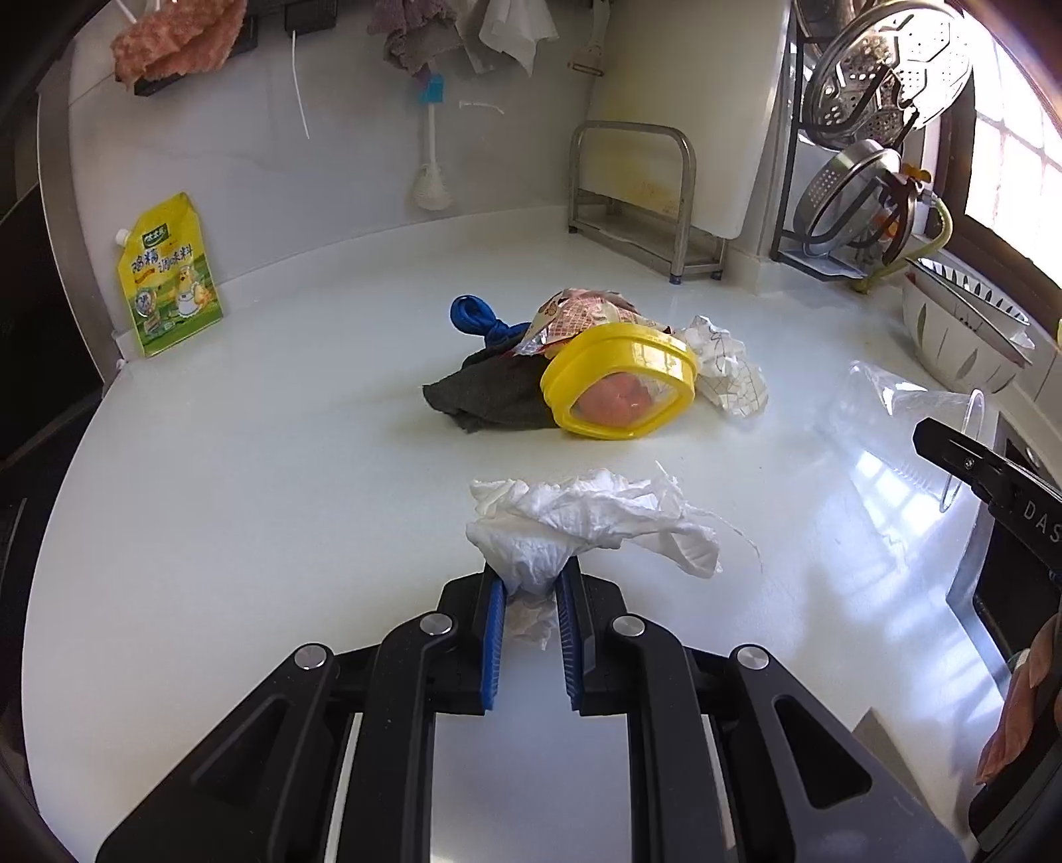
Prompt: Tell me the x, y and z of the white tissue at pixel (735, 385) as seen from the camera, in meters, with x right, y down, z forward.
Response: (0.123, -0.035, 0.220)

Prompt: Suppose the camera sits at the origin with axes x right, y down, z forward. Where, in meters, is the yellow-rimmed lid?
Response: (0.040, -0.029, 0.184)

